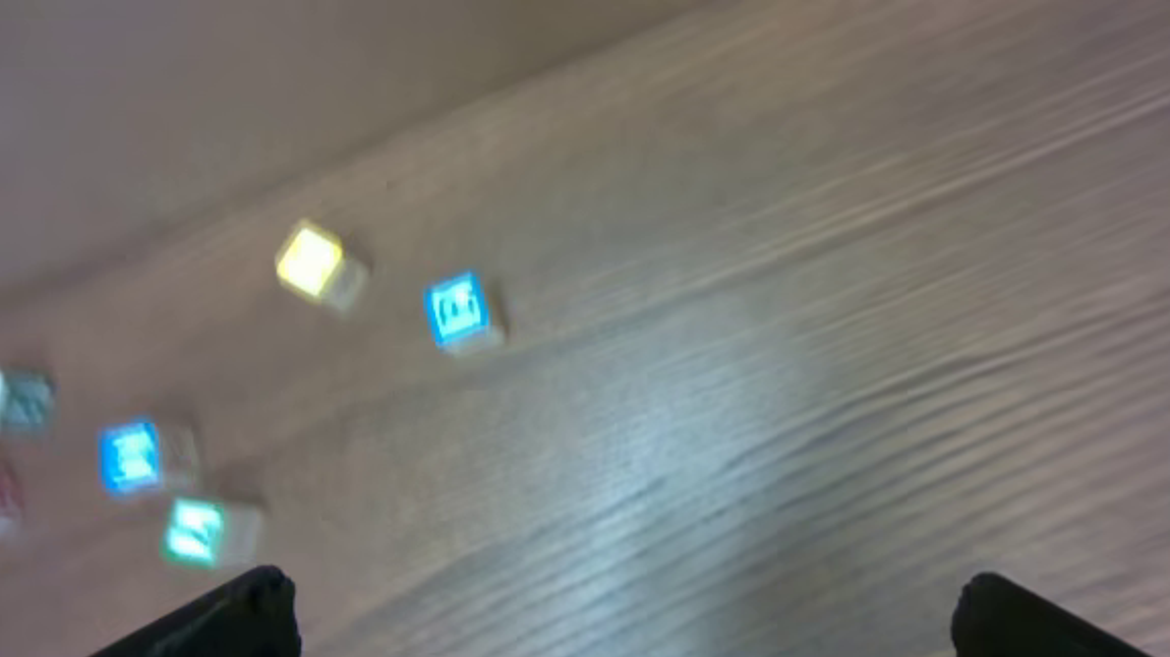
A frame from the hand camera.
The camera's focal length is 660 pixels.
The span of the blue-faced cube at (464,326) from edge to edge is 3.1 centimeters.
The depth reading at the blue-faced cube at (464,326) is 34.0 centimeters.
